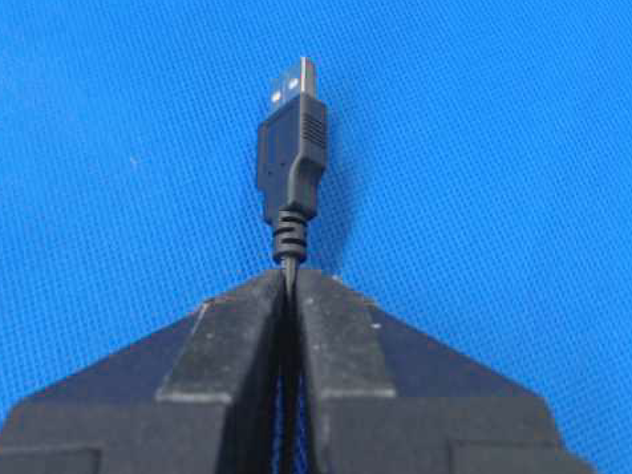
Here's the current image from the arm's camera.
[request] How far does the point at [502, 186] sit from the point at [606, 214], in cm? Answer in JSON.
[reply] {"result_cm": 2.2}
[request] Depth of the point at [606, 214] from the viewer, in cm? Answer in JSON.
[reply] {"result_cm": 18.4}
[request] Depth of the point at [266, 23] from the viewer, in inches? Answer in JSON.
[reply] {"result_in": 8.0}
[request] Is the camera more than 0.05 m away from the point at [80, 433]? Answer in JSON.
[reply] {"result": true}
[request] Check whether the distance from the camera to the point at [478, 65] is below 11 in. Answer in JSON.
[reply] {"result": true}
